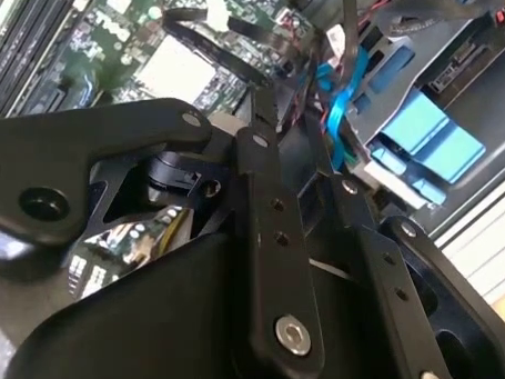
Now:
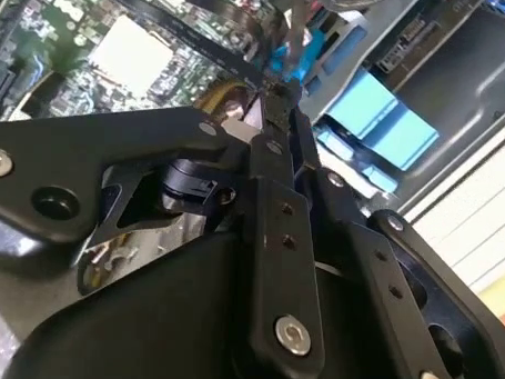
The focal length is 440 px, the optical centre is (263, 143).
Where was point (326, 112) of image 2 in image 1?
[381, 130]
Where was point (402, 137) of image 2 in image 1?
[451, 151]
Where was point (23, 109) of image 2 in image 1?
hidden
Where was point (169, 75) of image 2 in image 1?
[210, 90]
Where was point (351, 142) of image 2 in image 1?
[403, 158]
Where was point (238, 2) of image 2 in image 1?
[278, 21]
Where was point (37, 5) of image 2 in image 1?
[86, 27]
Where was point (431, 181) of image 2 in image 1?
[478, 193]
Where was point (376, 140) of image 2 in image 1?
[427, 155]
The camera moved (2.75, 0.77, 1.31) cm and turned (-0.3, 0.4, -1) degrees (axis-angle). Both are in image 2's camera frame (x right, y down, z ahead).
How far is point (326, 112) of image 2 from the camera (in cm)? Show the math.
Match in image 1: (381, 130)
Lens distortion: small
Corrected for the turn = (381, 130) rotated by (0.3, -0.4, 1) degrees = (378, 130)
Disparity in x = 378 - 326 = 52 px
Pixels from centre = 378 - 263 = 115 px
Depth = (focal length · move right - pixels from centre · move ahead) / disparity = (440 · 2.75 - 115 · 1.31) / 52 = (1210 - 150.65) / 52 = 1059.35 / 52 = 20.4 cm
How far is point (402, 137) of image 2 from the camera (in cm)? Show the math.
Match in image 1: (451, 151)
Lens distortion: small
Corrected for the turn = (451, 151) rotated by (0.3, -0.4, 1) degrees = (447, 152)
Disparity in x = 447 - 402 = 45 px
Pixels from centre = 447 - 263 = 184 px
Depth = (focal length · move right - pixels from centre · move ahead) / disparity = (440 · 2.75 - 184 · 1.31) / 45 = (1210 - 241.04) / 45 = 968.96 / 45 = 21.5 cm
